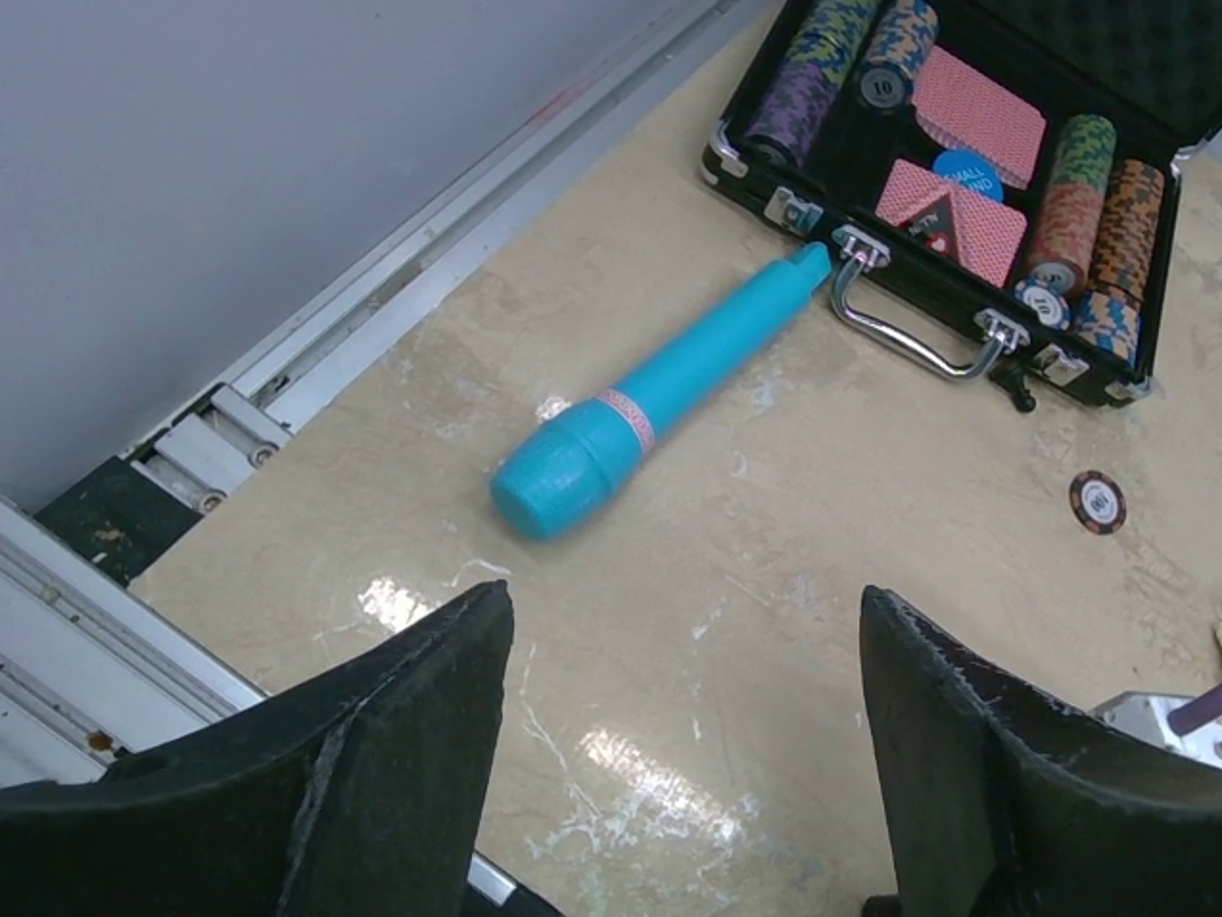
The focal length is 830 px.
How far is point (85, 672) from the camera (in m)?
0.302
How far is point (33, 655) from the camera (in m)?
0.299
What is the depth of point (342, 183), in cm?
37.5
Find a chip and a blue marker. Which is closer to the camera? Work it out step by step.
Chip: at (1092, 493), depth ≈ 49.3 cm
Blue marker: at (563, 474), depth ≈ 34.8 cm
Comparison: 34.8 < 49.3
Closer: blue marker
